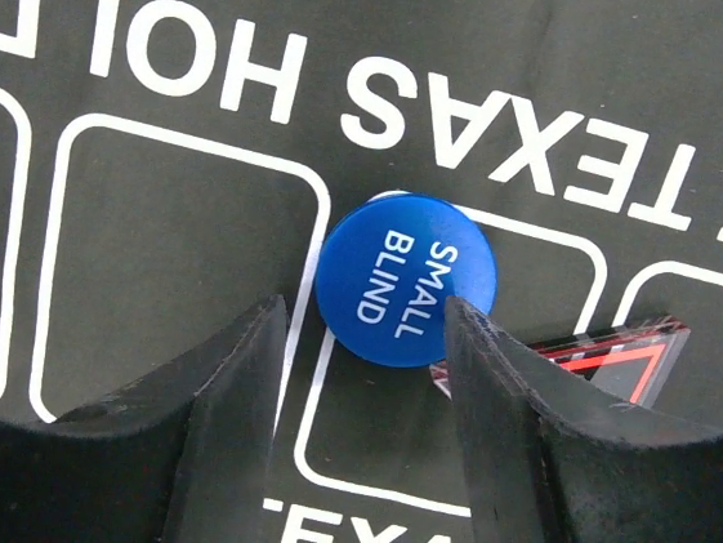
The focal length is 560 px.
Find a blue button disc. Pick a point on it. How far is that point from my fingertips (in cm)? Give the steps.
Where the fingertips would meet: at (361, 340), depth ≈ 14.8 cm
Blue button disc: at (405, 253), depth ≈ 14.8 cm
Forward = object depth - fingertip depth = 14.8 - 14.8 = 0.0 cm
Right of the fingertips ≈ 1.2 cm
Down from the fingertips ≈ -2.3 cm
Distance = sqrt(forward^2 + right^2 + down^2) = sqrt(0.0^2 + 1.2^2 + (-2.3)^2) = 2.6 cm
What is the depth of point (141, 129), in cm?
14.2
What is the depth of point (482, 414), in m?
0.101
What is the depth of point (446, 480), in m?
0.172
